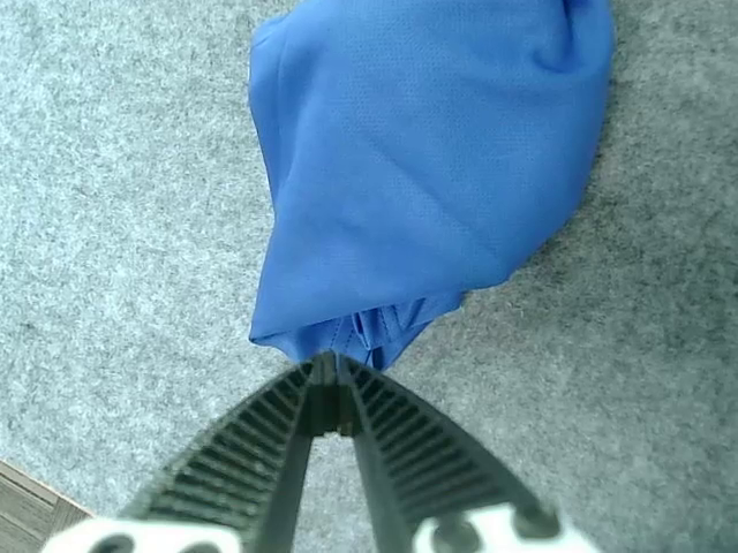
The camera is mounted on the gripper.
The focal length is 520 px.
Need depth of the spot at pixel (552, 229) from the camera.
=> 7.8 in
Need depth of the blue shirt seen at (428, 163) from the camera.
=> 7.2 in
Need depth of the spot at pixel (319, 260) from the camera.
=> 8.2 in
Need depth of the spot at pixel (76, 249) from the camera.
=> 11.2 in
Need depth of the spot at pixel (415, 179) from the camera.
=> 7.3 in
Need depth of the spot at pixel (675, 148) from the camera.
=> 8.6 in
